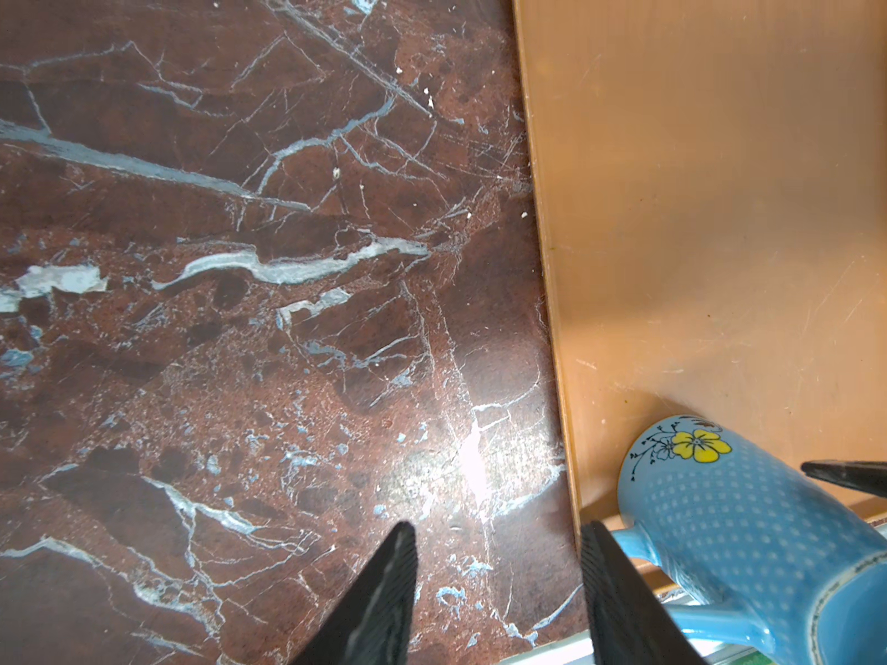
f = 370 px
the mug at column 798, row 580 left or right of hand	right
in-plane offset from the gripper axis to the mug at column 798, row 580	11.0 cm to the right / 4.9 cm down
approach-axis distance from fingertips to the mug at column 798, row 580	2.1 cm
